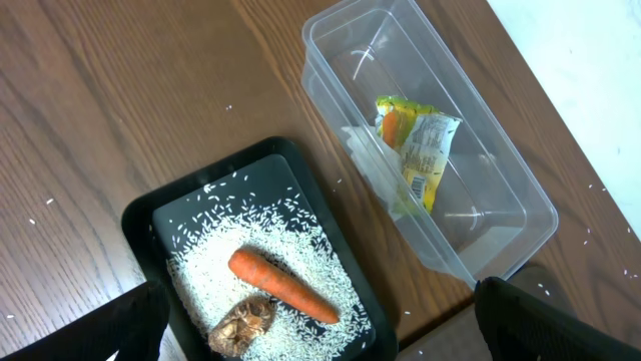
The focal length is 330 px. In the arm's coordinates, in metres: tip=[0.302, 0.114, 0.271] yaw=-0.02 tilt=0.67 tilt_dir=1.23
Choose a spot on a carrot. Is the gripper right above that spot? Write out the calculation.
Carrot: pixel (250, 267)
Going straight down, the gripper lands at: (259, 252)
Gap right in the image ~ -0.010 m
Gap up in the image ~ -0.013 m
Image right, in the arm's axes = (cos(yaw), sin(yaw)) = (cos(-0.02), sin(-0.02)) = (1.000, -0.020)
Image up, in the arm's axes = (-sin(yaw), cos(yaw)) = (0.020, 1.000)
Move = gap right * image right + gap up * image up = -0.010 * (1.000, -0.020) + (-0.013) * (0.020, 1.000) = (-0.010, -0.013) m
New position = tip + move = (0.302, 0.114) + (-0.010, -0.013) = (0.292, 0.101) m
Length of the move = sqrt((-0.010)**2 + (-0.013)**2) = 0.016 m
Lined up (within 0.02 m)? 0.016 < 0.02, so yes
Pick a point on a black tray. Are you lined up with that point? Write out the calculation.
Black tray: pixel (147, 242)
Going straight down, the gripper lands at: (259, 252)
Gap right in the image ~ -0.115 m
Gap up in the image ~ 0.010 m
Image right, in the arm's axes = (cos(yaw), sin(yaw)) = (cos(-0.02), sin(-0.02)) = (1.000, -0.020)
Image up, in the arm's axes = (-sin(yaw), cos(yaw)) = (0.020, 1.000)
Move = gap right * image right + gap up * image up = -0.115 * (1.000, -0.020) + 0.010 * (0.020, 1.000) = (-0.115, 0.012) m
New position = tip + move = (0.302, 0.114) + (-0.115, 0.012) = (0.187, 0.126) m
Length of the move = sqrt((-0.115)**2 + 0.012**2) = 0.116 m
Lined up (within 0.02 m)? 0.116 >= 0.02, so no
